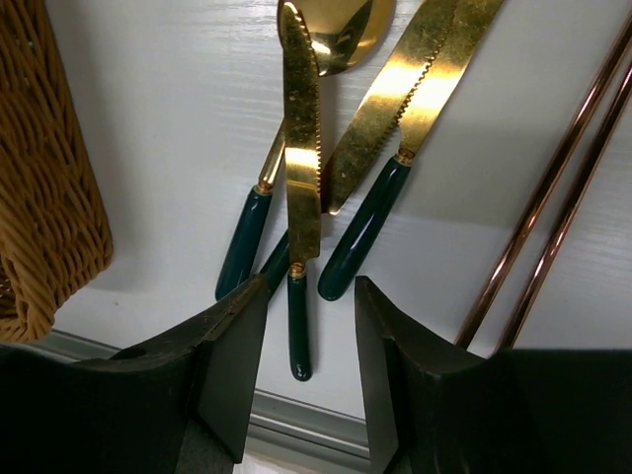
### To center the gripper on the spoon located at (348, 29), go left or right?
Right.

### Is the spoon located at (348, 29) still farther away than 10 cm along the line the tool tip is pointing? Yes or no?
No.

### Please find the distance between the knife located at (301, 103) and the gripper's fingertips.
Approximately 7.0 cm.

